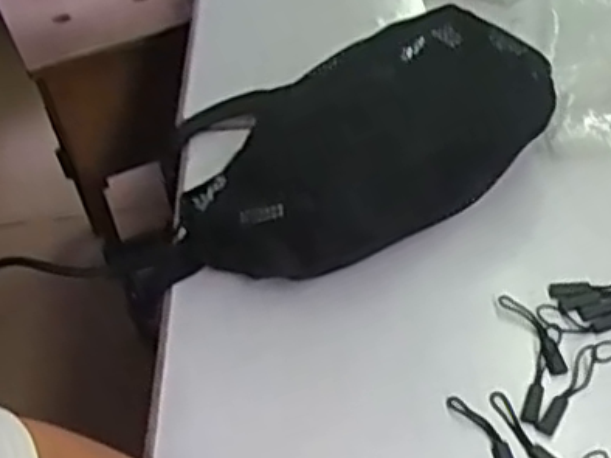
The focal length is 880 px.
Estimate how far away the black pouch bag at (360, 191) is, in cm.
57.1
